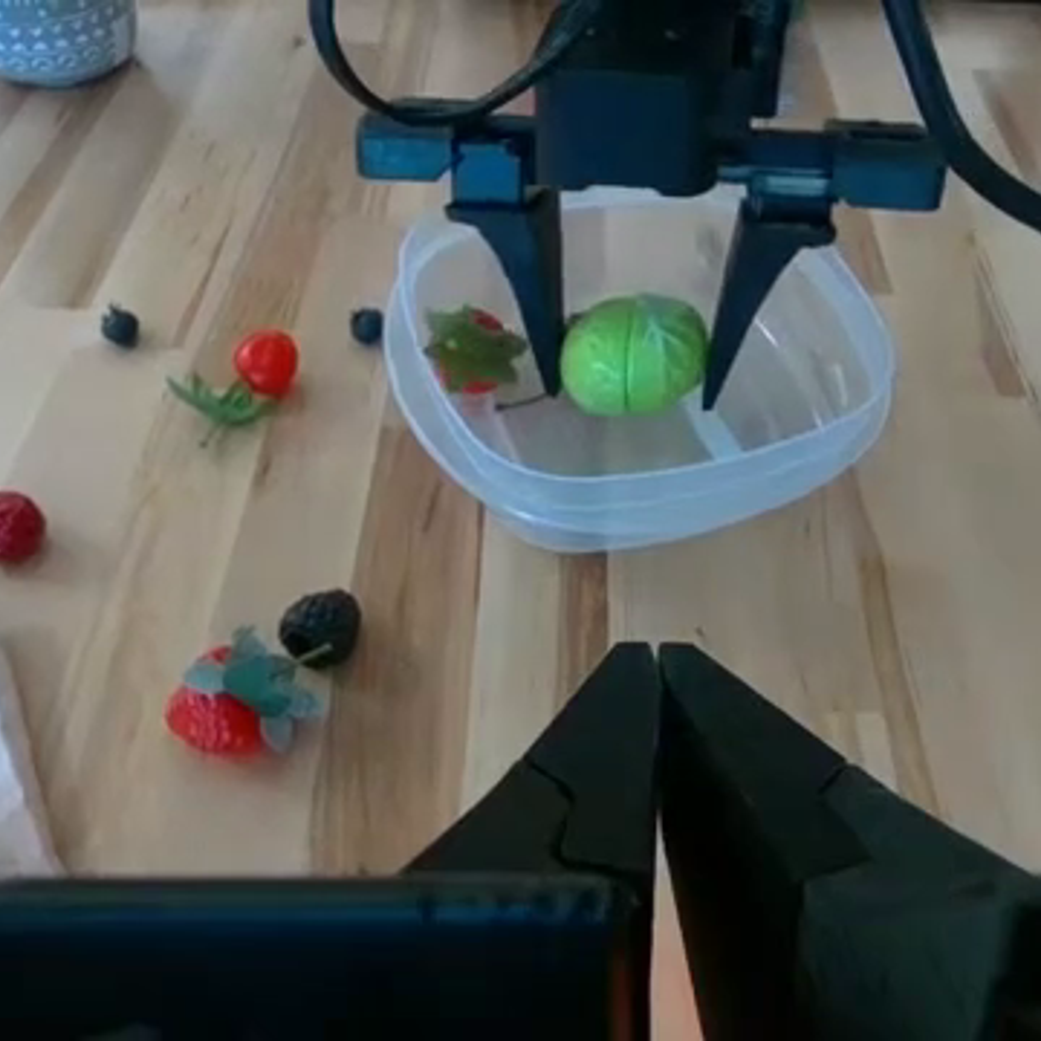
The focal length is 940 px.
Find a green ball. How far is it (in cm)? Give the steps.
Pixel: (631, 357)
Edge pixels: (562, 355), (704, 355)
Span in pixels = 704 - 562 = 142 px
Real span ≈ 4.8 cm
Depth = focal length * real span / span in pixels = 940 * 4.8 / 142 = 31.8 cm
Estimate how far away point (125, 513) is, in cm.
33.7
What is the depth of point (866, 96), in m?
0.54
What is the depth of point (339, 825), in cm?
27.1
